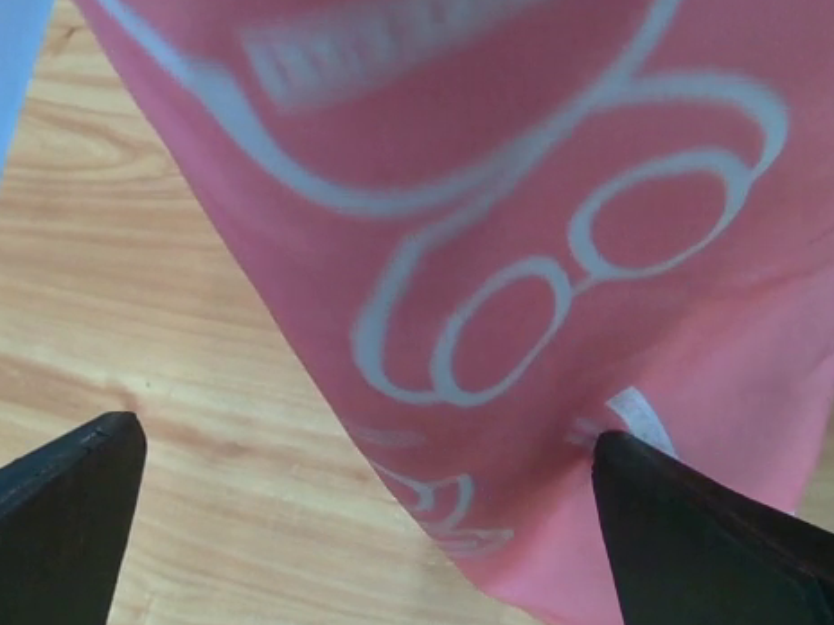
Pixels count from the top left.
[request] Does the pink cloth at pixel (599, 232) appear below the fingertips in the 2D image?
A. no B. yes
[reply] A
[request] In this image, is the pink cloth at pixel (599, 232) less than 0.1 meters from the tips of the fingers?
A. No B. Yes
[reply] B
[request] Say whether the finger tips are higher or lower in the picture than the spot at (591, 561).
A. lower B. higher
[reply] B
